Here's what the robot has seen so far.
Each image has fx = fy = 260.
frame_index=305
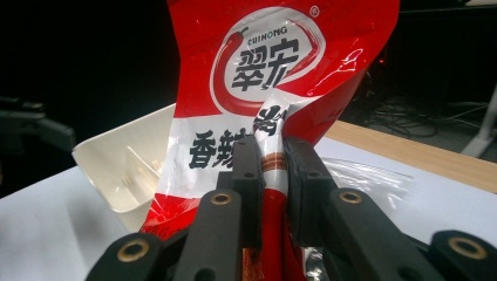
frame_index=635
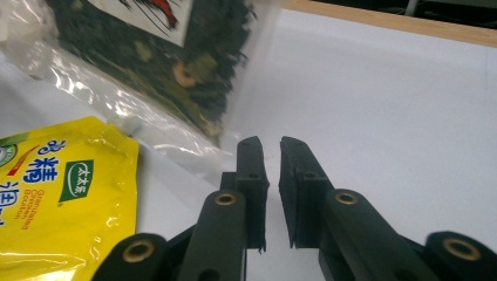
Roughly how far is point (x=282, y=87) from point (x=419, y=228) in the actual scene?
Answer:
~0.166 m
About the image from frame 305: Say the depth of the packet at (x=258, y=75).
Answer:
~0.165 m
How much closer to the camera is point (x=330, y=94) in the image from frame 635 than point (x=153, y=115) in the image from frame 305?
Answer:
0.154 m
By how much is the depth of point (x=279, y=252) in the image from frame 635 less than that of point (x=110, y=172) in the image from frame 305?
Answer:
0.224 m
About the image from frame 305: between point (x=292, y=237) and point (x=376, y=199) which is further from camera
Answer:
point (x=376, y=199)
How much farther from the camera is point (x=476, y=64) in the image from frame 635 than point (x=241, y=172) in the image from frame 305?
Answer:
0.173 m
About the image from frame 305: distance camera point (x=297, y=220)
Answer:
~0.081 m
